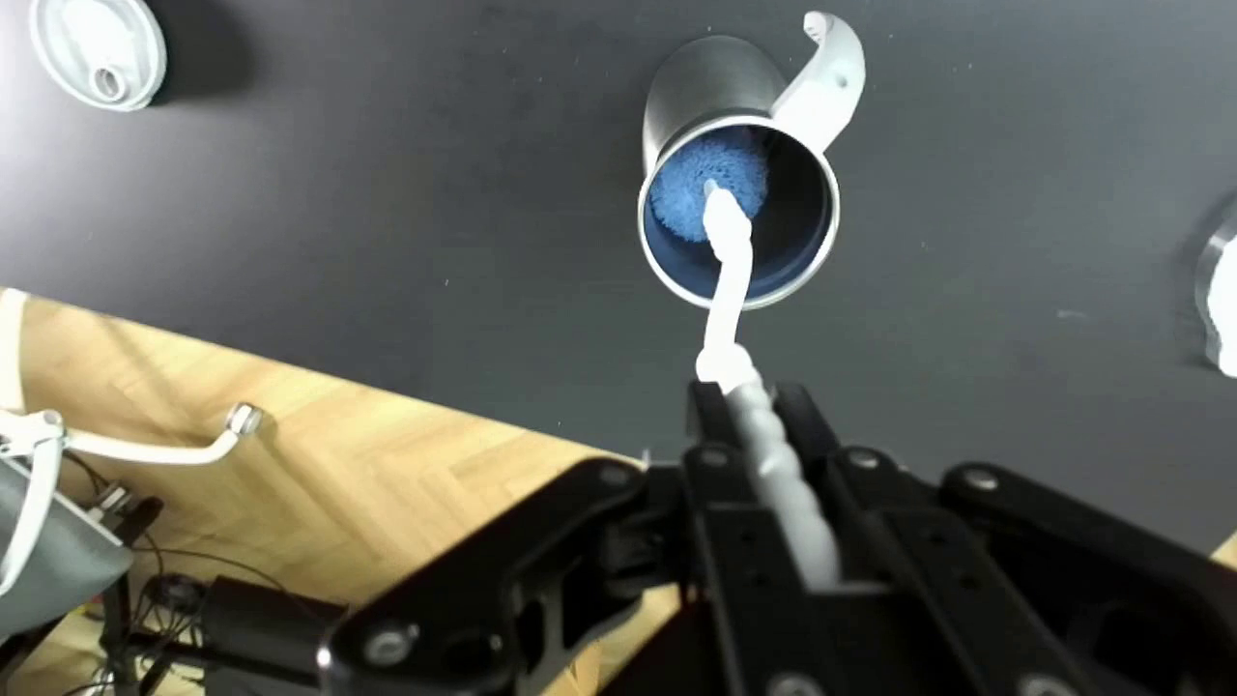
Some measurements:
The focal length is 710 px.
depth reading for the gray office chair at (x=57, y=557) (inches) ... 47.0
